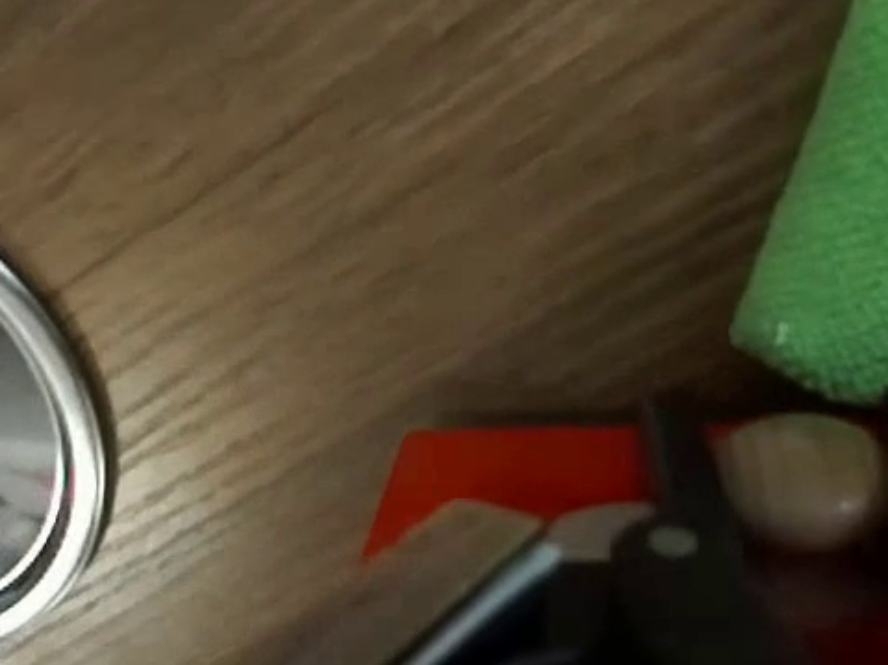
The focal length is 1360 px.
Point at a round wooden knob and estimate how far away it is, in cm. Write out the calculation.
Pixel: (807, 471)
Edges: (787, 413), (830, 551)
Size in pixels = sqrt((830 - 787)^2 + (551 - 413)^2) = 145 px
Actual size: about 1.8 cm
Distance from the camera = focal length * actual size / size in pixels = 1360 * 1.8 / 145 = 16.9 cm
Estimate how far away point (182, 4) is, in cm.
20.5
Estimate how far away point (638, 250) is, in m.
0.213
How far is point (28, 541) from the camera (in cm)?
24.6
